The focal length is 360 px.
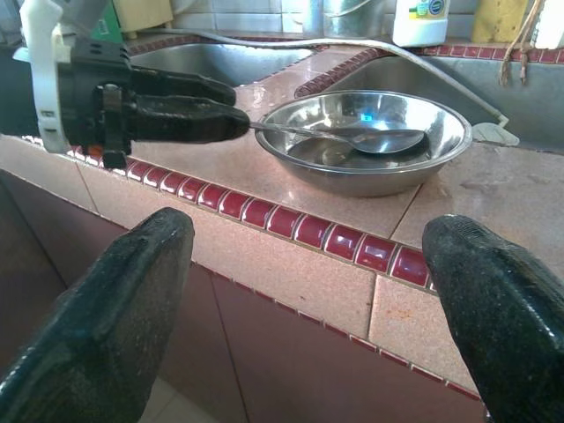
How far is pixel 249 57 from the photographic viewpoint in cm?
75.9

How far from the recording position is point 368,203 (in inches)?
8.98

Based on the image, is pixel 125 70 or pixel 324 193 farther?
pixel 324 193

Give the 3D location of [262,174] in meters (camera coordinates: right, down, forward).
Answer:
(-0.016, -0.023, 0.268)

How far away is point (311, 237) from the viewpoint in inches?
8.24

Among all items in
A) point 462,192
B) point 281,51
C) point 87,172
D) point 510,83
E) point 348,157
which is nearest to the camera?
point 462,192

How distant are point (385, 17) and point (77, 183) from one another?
1.763 ft

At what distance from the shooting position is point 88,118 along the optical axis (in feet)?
0.61

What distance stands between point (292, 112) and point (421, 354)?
0.20m

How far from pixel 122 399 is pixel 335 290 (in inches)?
6.45

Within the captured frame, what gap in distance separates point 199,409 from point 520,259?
96.7cm

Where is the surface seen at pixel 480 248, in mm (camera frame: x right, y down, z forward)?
(42, 9, 75)

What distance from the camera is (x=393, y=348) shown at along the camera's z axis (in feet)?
0.70

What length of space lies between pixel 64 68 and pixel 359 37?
529 mm

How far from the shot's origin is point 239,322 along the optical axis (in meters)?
0.45

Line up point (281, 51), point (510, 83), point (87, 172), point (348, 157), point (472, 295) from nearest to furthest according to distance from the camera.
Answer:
1. point (472, 295)
2. point (348, 157)
3. point (87, 172)
4. point (510, 83)
5. point (281, 51)

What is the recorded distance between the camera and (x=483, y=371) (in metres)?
0.07

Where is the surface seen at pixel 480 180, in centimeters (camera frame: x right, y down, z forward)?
(13.4, -1.7, 24.1)

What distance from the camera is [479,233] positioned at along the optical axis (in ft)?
0.27

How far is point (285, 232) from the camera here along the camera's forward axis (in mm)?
217

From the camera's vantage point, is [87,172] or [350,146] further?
[87,172]

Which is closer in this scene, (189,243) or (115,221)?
(189,243)

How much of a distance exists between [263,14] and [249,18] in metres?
0.04
